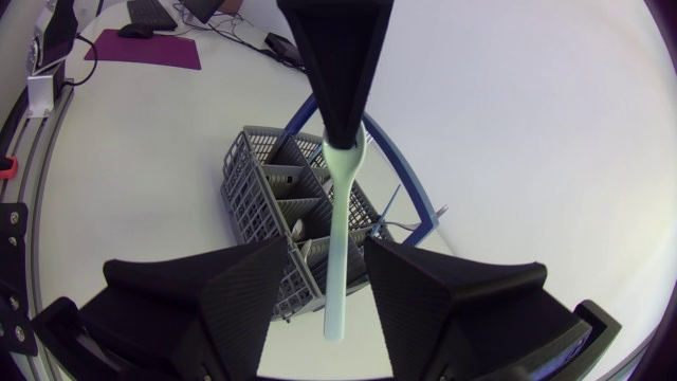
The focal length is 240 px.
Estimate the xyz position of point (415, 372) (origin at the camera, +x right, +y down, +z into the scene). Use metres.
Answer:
(0.030, 0.068, 0.060)

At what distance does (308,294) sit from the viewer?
0.632 feet

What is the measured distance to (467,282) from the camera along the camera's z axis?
5.1cm

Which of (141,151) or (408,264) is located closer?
(408,264)

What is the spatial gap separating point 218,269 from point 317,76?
0.092 meters

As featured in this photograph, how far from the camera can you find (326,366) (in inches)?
9.29

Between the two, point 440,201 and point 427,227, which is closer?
point 427,227

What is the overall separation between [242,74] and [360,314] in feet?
2.261

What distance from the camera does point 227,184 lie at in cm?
29.9

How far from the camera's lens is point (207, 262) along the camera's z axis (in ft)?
0.230

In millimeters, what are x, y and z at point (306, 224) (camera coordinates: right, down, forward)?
(-28, 58, 294)

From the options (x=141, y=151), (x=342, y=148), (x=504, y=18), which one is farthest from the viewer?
(x=504, y=18)

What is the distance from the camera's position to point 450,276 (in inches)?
2.27

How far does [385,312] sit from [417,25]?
89.3 centimetres

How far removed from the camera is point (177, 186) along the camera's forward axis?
0.294 m

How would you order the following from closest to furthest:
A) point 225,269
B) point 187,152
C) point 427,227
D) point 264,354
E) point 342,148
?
1. point 225,269
2. point 342,148
3. point 427,227
4. point 264,354
5. point 187,152

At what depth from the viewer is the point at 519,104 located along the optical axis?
1.642 ft

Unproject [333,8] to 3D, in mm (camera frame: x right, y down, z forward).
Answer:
(2, -76, 89)

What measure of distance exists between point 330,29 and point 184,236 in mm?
280

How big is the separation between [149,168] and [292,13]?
0.315m

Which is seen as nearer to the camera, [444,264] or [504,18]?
[444,264]

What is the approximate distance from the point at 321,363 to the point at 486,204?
61.1cm

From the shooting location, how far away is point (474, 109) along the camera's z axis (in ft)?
1.972
